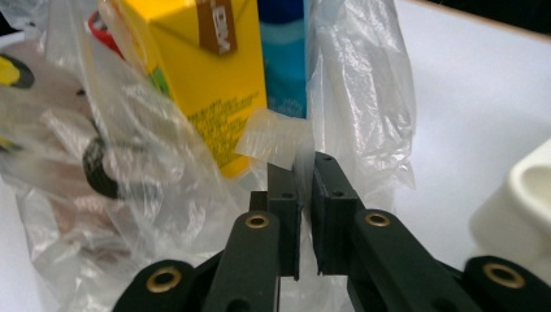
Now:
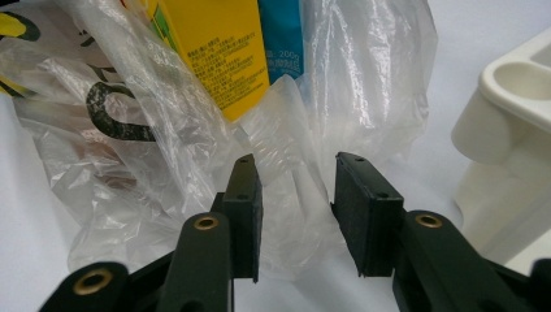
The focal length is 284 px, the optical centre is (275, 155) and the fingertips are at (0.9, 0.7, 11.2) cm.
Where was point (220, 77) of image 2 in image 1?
[220, 137]
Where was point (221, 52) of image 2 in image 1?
[223, 113]
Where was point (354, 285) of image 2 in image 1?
out of view
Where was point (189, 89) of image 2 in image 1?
[188, 144]
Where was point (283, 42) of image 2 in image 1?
[287, 91]
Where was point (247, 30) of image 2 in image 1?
[251, 89]
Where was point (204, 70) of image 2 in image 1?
[204, 132]
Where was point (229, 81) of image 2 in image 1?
[229, 140]
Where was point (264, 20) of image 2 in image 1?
[268, 71]
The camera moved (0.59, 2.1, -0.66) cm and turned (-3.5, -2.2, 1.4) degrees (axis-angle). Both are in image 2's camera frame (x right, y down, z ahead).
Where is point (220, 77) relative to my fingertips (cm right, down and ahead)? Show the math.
Match in image 1: (220, 137)
Lens distortion: small
Without the rotation = (220, 137) rotated by (3.5, 2.2, -1.4) degrees = (230, 121)
Disparity in y = 121 − 77 = 44 px
Pixels from centre = 121 − 155 = -34 px
Depth = (focal length × move down − pixels from centre × move ahead) ÷ disparity = (284 × 2.1 − (-34) × (-0.66)) ÷ 44 = (596.4 − 22.44) ÷ 44 = 573.96 ÷ 44 = 13.0 cm
Right of the camera = (x − centre x) × depth ÷ focal length = (220 − 275) × 13.0 ÷ 284 = -2.5 cm
Down from the camera = (y − centre y) × depth ÷ focal length = (77 − 155) × 13.0 ÷ 284 = -3.6 cm
Offset = (right, down, depth) − fingertips = (-2.5, -3.6, 13.0) − (0.9, 0.7, 11.2) = (-3.4, -4.3, 1.8) cm
Between the fingers? no
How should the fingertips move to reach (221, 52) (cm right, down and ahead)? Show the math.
Match in image 1: (223, 113)
Lens distortion: small
Without the rotation = (223, 113) rotated by (3.5, 2.2, -1.4) degrees = (232, 97)
Disparity in y = 97 − 52 = 45 px
Pixels from centre = 97 − 155 = -58 px
Depth = (focal length × move down − pixels from centre × move ahead) ÷ disparity = (284 × 2.1 − (-58) × (-0.66)) ÷ 45 = (596.4 − 38.28) ÷ 45 = 558.12 ÷ 45 = 12.4 cm
Right of the camera = (x − centre x) × depth ÷ focal length = (221 − 275) × 12.4 ÷ 284 = -2.4 cm
Down from the camera = (y − centre y) × depth ÷ focal length = (52 − 155) × 12.4 ÷ 284 = -4.5 cm
Offset = (right, down, depth) − fingertips = (-2.4, -4.5, 12.4) − (0.9, 0.7, 11.2) = (-3.3, -5.2, 1.2) cm
Between the fingers? no
